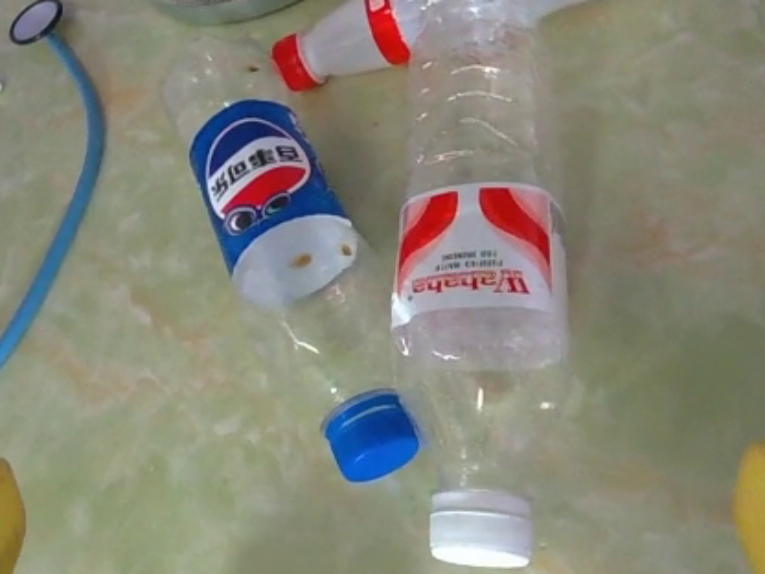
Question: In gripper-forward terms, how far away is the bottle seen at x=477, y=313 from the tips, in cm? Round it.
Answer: 13 cm

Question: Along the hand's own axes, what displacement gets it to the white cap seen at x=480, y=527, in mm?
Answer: Right: 34 mm, down: 106 mm and forward: 85 mm

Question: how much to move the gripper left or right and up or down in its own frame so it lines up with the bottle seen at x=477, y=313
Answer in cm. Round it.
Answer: Right: 4 cm and down: 6 cm

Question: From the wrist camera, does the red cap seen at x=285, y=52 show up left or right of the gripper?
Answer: Left

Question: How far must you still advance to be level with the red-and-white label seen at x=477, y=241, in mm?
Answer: 150 mm

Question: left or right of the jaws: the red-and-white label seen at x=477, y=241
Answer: Right

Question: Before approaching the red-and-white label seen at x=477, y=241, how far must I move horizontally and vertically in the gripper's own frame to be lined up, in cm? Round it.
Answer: Right: 4 cm and down: 4 cm

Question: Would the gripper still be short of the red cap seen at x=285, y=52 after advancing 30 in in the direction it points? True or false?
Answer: False

